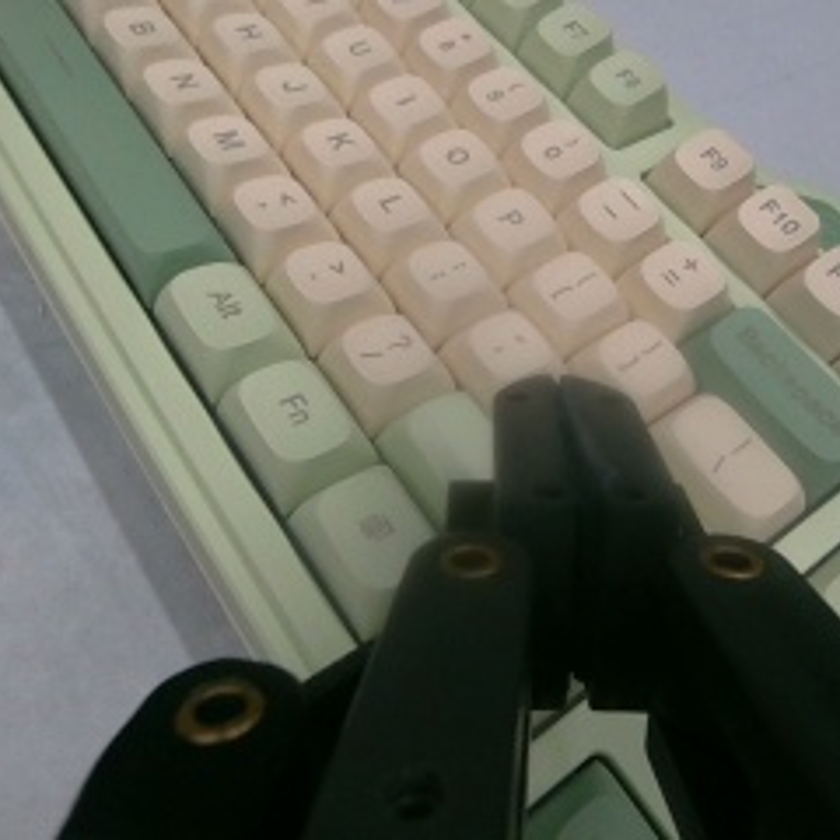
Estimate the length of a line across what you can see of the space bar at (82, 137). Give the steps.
Real size ≈ 1.7 cm
Edges: (54, 156), (130, 108)
Apparent size = √((130 − 54)² + (156 − 108)²) = 90 px
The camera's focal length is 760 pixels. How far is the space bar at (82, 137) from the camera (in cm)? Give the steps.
Depth = focal length × real size / apparent size = 760 × 1.7 / 90 = 14.4 cm
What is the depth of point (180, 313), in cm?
12.5
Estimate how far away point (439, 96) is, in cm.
16.1
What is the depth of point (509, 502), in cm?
8.0
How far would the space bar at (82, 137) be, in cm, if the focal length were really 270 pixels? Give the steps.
Depth = focal length × real size / apparent size = 270 × 1.7 / 90 = 5.1 cm
